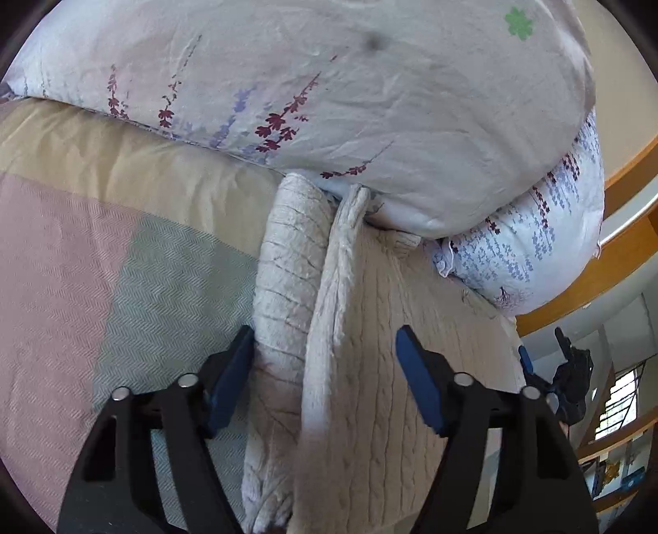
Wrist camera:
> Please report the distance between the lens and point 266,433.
7.3 cm
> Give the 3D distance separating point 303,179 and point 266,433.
12.3 cm
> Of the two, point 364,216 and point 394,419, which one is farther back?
point 364,216
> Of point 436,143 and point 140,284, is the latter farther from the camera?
no
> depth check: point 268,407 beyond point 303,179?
no
